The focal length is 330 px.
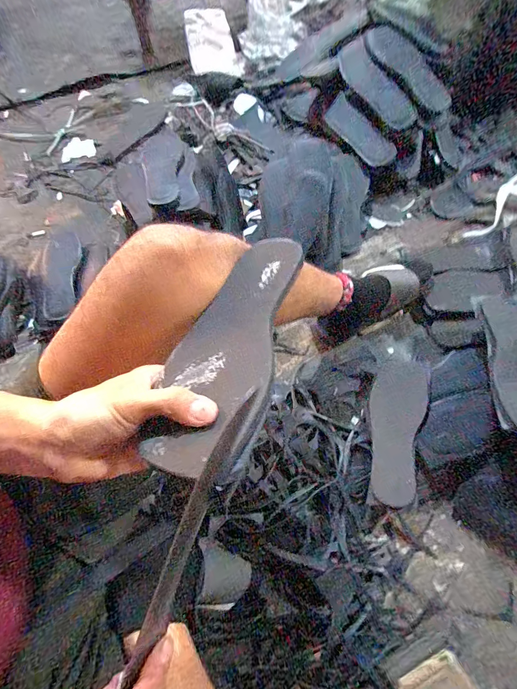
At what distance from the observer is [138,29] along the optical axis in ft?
3.699

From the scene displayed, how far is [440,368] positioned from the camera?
599mm

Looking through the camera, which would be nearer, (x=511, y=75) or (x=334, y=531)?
(x=334, y=531)

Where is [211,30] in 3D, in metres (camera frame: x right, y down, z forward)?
(-0.151, -1.012, 1.060)

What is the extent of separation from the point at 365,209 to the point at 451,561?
0.692 meters

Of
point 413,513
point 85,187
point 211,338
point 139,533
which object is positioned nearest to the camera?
point 211,338

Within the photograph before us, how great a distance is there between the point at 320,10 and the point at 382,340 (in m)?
1.169

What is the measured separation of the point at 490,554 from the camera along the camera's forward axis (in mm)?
511

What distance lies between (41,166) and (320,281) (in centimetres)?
93.0

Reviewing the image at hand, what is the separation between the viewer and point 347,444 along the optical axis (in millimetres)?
561

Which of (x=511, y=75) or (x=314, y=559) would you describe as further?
(x=511, y=75)

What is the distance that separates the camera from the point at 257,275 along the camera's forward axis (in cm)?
30.2

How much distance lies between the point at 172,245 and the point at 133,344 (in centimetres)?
9.3

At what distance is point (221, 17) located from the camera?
108.1 cm

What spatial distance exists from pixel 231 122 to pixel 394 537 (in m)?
1.026

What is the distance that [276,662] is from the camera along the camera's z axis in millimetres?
459

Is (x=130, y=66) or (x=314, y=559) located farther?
(x=130, y=66)

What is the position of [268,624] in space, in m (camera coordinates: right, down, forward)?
(0.014, 0.398, 0.468)

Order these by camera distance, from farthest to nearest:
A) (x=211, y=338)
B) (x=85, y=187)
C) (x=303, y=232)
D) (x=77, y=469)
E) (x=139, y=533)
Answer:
(x=85, y=187) > (x=303, y=232) > (x=139, y=533) > (x=211, y=338) > (x=77, y=469)

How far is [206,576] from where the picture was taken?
1.511 ft

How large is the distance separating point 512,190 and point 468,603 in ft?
2.388

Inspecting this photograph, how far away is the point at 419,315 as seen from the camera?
0.645 m

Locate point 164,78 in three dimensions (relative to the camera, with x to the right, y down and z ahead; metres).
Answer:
(-0.287, -0.814, 1.008)
